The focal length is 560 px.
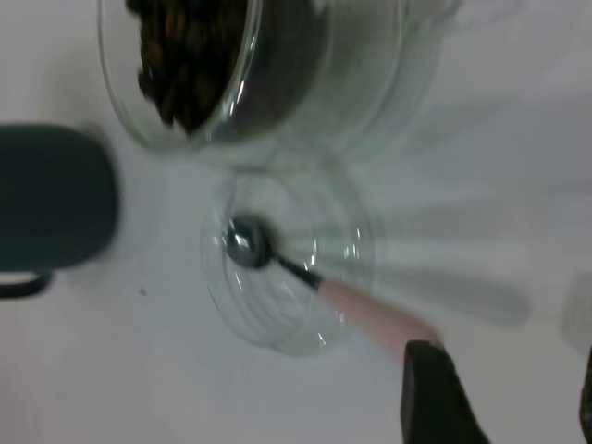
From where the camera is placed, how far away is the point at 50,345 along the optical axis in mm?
470

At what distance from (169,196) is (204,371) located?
101 mm

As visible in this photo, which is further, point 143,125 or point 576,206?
point 143,125

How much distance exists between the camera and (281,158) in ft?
0.843

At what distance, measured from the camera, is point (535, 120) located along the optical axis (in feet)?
0.582

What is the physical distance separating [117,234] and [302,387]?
0.177 m

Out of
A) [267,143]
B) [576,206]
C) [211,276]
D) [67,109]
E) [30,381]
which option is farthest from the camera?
[30,381]

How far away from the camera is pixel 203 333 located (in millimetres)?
313

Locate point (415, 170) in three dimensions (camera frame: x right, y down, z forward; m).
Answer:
(0.046, -0.021, 0.209)

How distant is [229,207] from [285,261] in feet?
0.152

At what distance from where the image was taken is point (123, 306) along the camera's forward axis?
37.4 cm

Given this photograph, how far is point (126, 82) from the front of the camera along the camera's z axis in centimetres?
20.6

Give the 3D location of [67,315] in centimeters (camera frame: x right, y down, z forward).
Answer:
(-17.3, 6.8, 44.0)

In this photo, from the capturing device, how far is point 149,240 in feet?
1.129

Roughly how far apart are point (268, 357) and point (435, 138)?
0.447 ft

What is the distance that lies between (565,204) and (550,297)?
2.9 centimetres

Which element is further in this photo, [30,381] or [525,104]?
[30,381]

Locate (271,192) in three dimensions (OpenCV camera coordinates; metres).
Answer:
(-0.009, -0.016, 0.264)

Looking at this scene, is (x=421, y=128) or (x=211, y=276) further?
(x=211, y=276)

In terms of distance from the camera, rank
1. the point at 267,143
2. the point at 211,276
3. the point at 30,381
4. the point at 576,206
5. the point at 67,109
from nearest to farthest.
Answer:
1. the point at 576,206
2. the point at 267,143
3. the point at 211,276
4. the point at 67,109
5. the point at 30,381

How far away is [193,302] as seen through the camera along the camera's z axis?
0.317 metres

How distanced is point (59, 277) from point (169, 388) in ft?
0.517

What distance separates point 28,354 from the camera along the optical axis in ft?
1.668
